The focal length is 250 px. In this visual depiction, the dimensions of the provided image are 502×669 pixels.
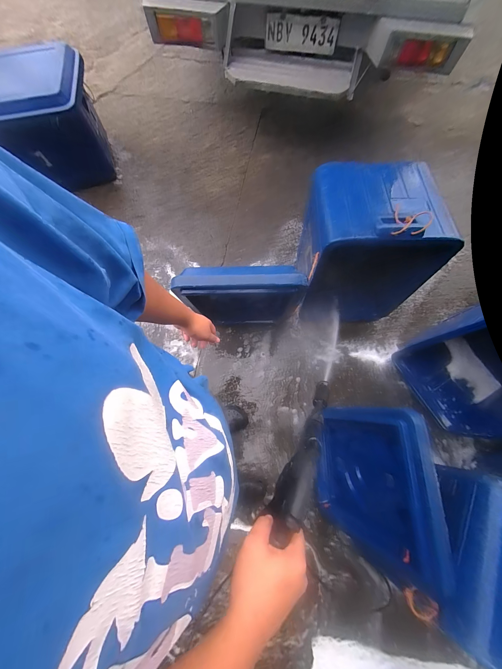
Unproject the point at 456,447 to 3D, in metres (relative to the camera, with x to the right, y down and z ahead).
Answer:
(1.071, 0.589, 1.319)

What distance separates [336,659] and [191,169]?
272.8 cm

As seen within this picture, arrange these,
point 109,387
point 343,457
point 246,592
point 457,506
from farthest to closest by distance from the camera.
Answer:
point 343,457
point 457,506
point 246,592
point 109,387

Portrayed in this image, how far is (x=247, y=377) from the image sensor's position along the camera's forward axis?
4.587 ft

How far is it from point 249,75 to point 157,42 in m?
0.558

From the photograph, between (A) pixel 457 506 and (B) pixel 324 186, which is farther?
(B) pixel 324 186

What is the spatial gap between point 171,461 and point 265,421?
1.185 meters

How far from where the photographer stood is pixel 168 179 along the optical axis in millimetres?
1683

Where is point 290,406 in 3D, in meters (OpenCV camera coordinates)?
(0.210, 0.385, 1.350)

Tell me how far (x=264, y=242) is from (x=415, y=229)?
92.8 cm

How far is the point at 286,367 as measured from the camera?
1.407 metres

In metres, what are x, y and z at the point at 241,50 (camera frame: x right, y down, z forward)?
(-0.052, -1.544, 1.379)

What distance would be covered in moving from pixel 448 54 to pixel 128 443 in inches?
84.13

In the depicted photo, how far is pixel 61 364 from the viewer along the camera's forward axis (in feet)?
0.473

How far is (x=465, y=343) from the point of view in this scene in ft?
4.475

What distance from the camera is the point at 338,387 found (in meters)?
1.394

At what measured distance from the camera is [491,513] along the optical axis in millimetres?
703

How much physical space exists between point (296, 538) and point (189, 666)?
6.17 inches

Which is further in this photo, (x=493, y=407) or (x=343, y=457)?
(x=493, y=407)

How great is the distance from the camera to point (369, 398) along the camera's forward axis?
139.9 cm

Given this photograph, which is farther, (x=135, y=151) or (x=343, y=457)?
(x=135, y=151)

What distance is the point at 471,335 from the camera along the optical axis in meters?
1.331

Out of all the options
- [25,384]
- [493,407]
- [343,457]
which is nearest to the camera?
[25,384]
